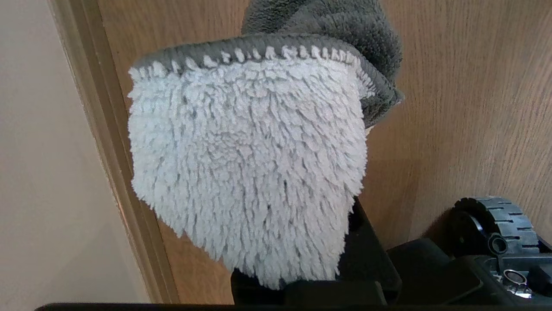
<question>What depth would a depth sensor at the camera report for the base wheel seen at (496, 220) in metres? Round it.</question>
<answer>Estimated at 0.42 m.</answer>
<question>Quick check: how far is the spot at (52, 173) from the base wheel seen at (496, 220) in metres? Round it.</question>
<answer>0.61 m</answer>
<question>Please give distance of the spot at (483, 119) from the spot at (418, 201). Report lengths in metres. Round it.</question>
<answer>That's roughly 0.18 m.</answer>
